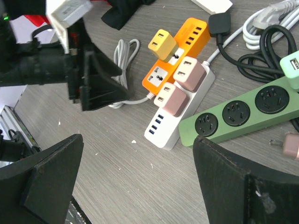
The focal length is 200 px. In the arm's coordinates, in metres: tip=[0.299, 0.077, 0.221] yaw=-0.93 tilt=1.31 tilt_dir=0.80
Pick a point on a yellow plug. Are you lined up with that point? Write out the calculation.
Yellow plug: at (162, 44)
Spot straight below the gripper: (210, 169)
Offset right in the image: about -0.033 m
Offset up in the image: about 0.202 m
Image right, in the arm's axes = (cos(yaw), sin(yaw)) = (cos(-0.93), sin(-0.93)) = (0.598, -0.802)
Image up, in the arm's axes = (-sin(yaw), cos(yaw)) = (0.802, 0.598)
Move = offset right * image right + offset up * image up = -0.033 * (0.598, -0.802) + 0.202 * (0.802, 0.598) = (0.142, 0.147) m
Target = tip + move = (0.299, 0.077) + (0.142, 0.147) = (0.441, 0.224) m
Length of the move = sqrt(0.142^2 + 0.147^2) = 0.204 m
Lined up (within 0.02 m)? 0.204 >= 0.02, so no
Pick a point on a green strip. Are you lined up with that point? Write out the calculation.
Green strip: at (244, 114)
Spot straight below the gripper: (210, 169)
Offset right in the image: about 0.065 m
Offset up in the image: about 0.059 m
Image right, in the arm's axes = (cos(yaw), sin(yaw)) = (cos(-0.93), sin(-0.93)) = (0.598, -0.802)
Image up, in the arm's axes = (-sin(yaw), cos(yaw)) = (0.802, 0.598)
Move = offset right * image right + offset up * image up = 0.065 * (0.598, -0.802) + 0.059 * (0.802, 0.598) = (0.086, -0.017) m
Target = tip + move = (0.299, 0.077) + (0.086, -0.017) = (0.385, 0.060) m
Length of the move = sqrt(0.086^2 + (-0.017)^2) = 0.088 m
Lined up (within 0.02 m)? 0.088 >= 0.02, so no
